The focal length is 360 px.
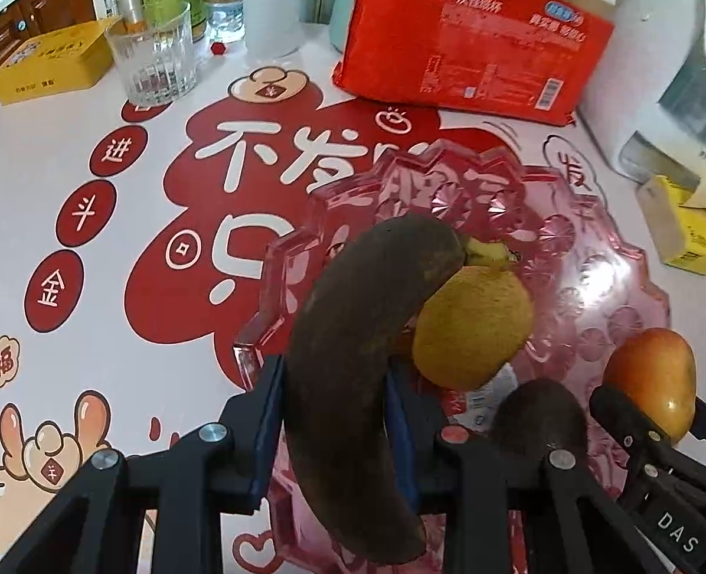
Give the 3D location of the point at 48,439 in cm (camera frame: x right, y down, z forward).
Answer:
(-18.6, 9.9, 15.1)

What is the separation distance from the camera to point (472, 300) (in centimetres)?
15.4

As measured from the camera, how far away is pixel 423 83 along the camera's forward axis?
0.941 feet

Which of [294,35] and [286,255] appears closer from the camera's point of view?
[286,255]

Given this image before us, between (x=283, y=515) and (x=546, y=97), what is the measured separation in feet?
1.366

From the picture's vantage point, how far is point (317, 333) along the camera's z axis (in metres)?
0.108

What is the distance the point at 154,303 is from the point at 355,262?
0.151m

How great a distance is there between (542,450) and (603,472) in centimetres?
8.3

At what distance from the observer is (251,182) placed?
252mm

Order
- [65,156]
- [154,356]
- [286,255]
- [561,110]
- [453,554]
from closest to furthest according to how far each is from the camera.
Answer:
1. [453,554]
2. [286,255]
3. [154,356]
4. [65,156]
5. [561,110]

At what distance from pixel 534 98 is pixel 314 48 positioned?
249 millimetres

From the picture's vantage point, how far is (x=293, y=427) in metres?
0.103

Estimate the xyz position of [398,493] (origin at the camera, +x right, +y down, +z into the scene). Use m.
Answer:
(0.016, 0.066, 0.103)

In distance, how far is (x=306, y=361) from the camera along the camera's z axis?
0.105m

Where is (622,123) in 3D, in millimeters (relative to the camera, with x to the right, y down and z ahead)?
(308, -177, 294)

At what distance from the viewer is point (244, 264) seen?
0.224 metres

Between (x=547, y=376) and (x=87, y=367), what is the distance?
0.302 m

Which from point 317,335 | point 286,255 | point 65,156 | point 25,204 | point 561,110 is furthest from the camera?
point 561,110

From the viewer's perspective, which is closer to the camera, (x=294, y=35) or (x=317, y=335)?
(x=317, y=335)

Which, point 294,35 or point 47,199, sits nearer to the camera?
point 47,199

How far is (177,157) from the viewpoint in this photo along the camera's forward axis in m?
0.252

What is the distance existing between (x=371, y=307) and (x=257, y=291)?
0.410 ft

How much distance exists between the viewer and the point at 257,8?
275 mm
